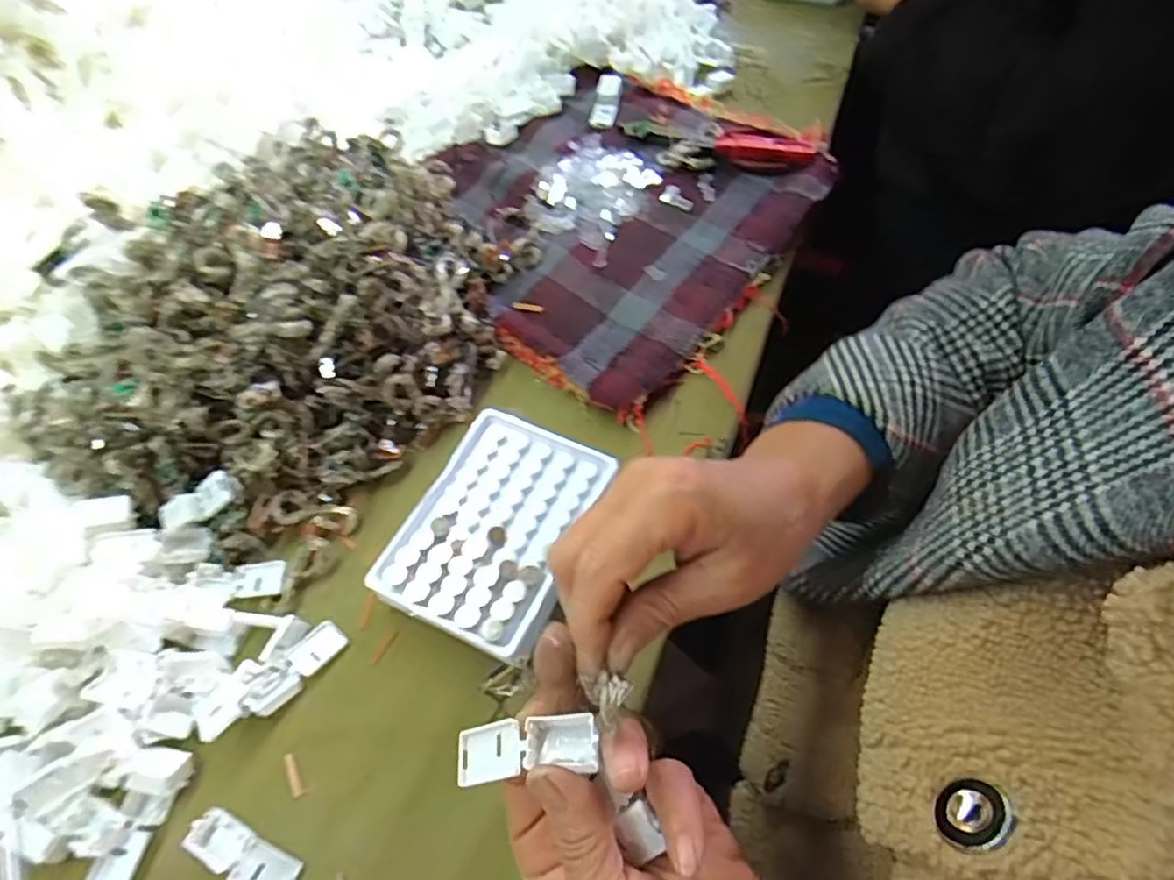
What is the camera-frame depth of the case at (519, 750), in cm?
24.4
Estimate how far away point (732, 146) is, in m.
0.56
